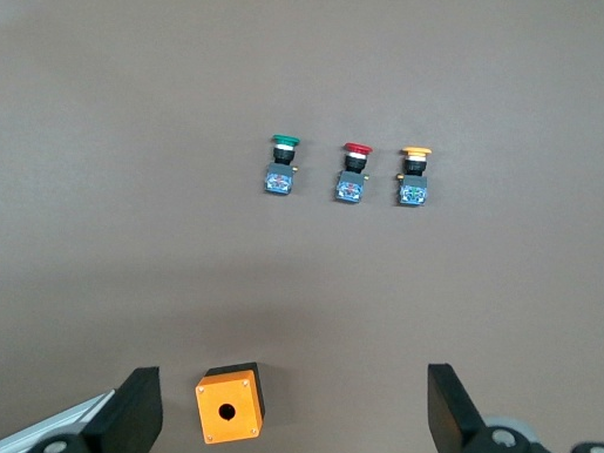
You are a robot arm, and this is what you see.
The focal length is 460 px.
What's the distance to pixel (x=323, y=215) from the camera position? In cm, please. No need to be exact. 64 cm.
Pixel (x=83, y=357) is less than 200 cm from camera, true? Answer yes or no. Yes.
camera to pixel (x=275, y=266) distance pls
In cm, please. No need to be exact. 65 cm.
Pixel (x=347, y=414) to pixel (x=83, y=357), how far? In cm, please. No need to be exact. 39 cm.
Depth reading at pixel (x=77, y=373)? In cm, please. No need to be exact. 68 cm.
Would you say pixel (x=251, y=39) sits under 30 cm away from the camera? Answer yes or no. No.
